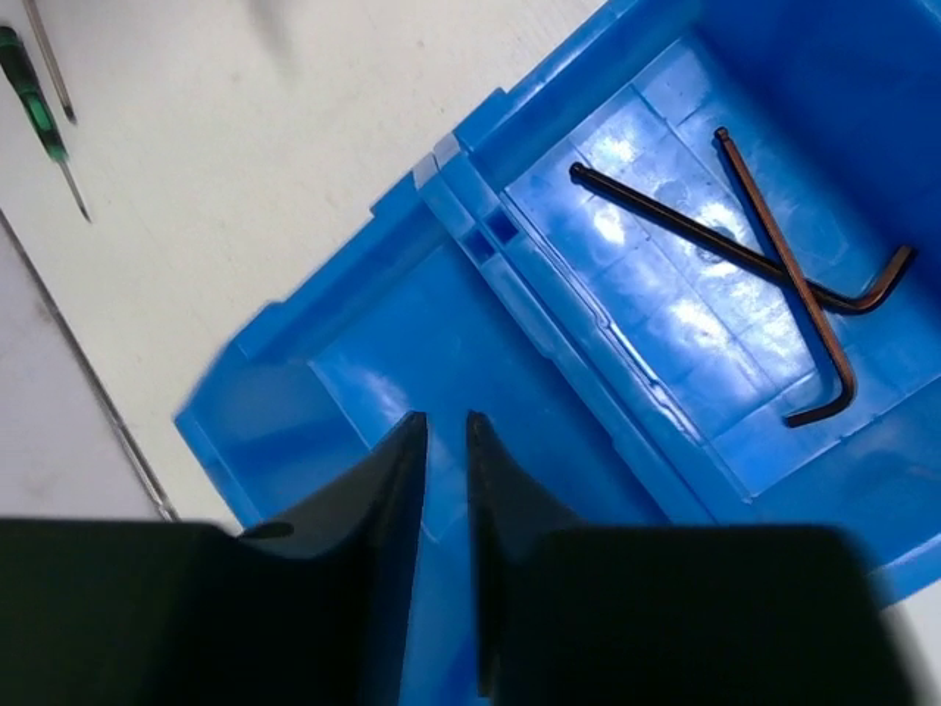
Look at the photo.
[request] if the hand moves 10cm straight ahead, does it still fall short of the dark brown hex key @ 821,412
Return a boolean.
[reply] False
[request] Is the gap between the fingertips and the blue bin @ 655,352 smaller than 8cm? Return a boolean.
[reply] False
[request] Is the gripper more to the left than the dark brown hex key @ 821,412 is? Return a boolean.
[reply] True
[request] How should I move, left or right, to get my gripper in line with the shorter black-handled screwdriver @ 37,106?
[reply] Left.
